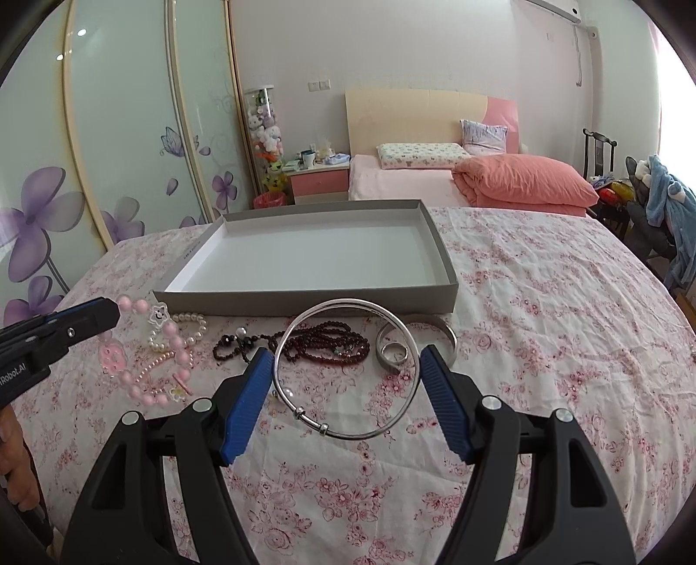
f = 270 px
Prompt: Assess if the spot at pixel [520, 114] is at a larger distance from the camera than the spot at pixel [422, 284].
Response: yes

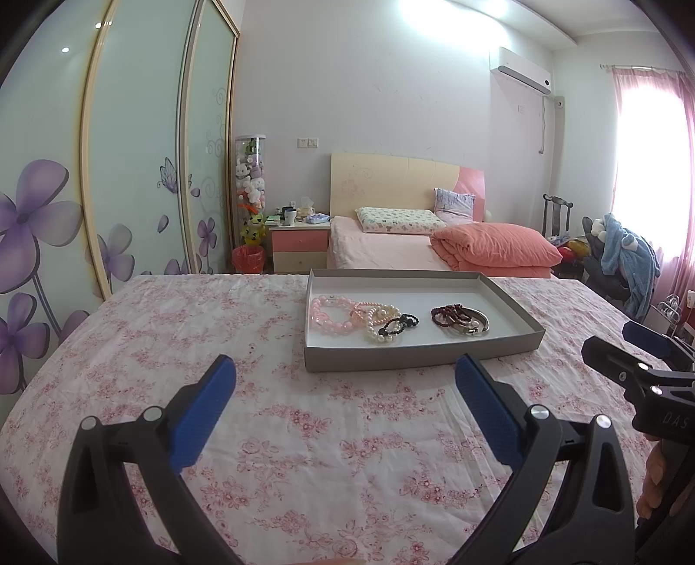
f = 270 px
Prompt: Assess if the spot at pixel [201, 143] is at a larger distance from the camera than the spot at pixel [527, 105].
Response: no

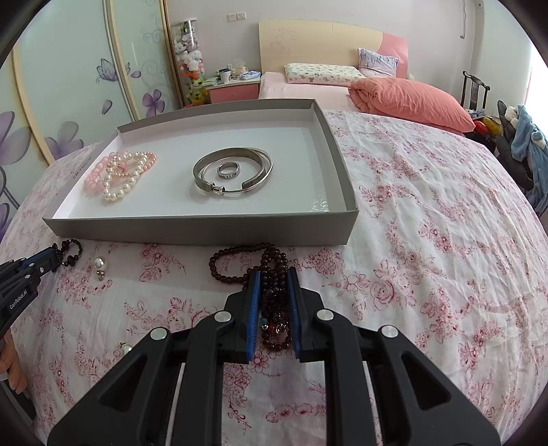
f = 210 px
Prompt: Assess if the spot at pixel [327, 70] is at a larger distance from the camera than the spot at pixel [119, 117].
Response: yes

